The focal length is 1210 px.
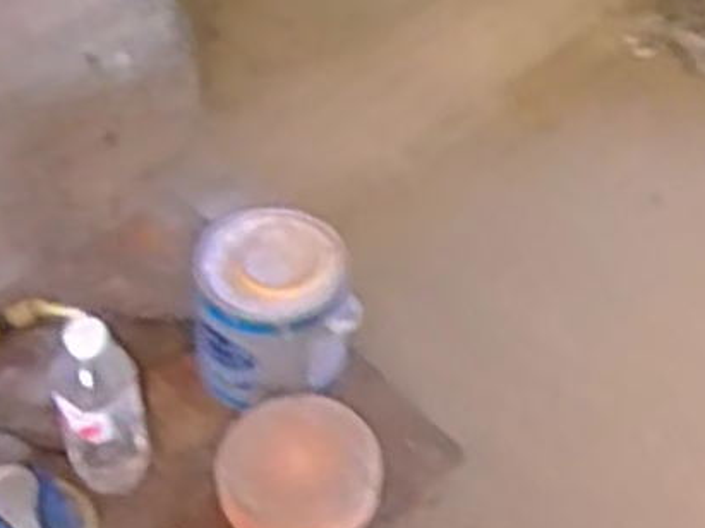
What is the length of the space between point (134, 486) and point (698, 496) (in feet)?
2.83

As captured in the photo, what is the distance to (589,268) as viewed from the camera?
80.98 inches

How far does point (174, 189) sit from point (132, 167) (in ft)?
0.22

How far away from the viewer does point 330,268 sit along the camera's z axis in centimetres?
125.9

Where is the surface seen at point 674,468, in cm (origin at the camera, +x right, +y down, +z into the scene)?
(47.6, 30.3, 175.8)

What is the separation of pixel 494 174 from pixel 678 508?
0.70 meters

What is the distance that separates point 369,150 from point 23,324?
861 millimetres

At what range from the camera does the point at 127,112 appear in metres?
1.76

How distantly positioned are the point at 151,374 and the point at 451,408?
71.0cm

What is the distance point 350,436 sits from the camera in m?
1.19

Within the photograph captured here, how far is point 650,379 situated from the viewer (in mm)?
1890

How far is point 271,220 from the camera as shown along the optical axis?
1285 mm

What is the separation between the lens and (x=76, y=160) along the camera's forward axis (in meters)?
1.70

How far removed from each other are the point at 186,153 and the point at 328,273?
0.72 meters

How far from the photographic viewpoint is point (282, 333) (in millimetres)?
1236

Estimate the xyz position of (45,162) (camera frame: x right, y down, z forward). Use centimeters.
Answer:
(-40.3, -13.7, 165.8)

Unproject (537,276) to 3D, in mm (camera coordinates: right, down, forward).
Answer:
(315, 22, 2031)

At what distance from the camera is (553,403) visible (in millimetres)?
1913
